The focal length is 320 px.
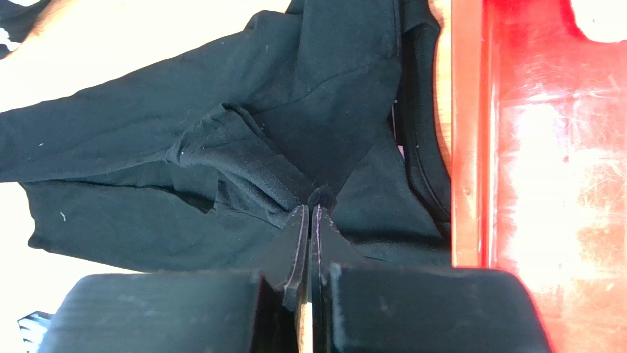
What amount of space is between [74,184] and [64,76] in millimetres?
153

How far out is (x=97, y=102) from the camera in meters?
0.390

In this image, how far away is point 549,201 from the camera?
215 millimetres

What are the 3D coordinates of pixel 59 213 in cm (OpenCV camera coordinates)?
(-40.4, 6.1, 50.4)

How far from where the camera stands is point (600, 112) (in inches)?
7.63

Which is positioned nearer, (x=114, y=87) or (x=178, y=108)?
(x=178, y=108)

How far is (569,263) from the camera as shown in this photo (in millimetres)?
217

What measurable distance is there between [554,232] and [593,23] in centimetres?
13.2

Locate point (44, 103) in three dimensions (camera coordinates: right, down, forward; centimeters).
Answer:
(-36.7, -9.9, 43.3)

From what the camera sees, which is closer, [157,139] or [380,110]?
[380,110]

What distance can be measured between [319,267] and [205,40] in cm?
30.5

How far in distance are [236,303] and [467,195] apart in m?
0.169

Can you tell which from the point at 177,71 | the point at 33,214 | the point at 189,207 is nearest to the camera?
the point at 177,71

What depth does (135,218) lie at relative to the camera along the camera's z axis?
417 millimetres

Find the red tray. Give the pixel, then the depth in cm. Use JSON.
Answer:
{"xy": [464, 146], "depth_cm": 17.0}

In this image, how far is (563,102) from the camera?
0.659 ft

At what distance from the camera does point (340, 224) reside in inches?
10.89

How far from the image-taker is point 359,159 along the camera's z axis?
10.30 inches
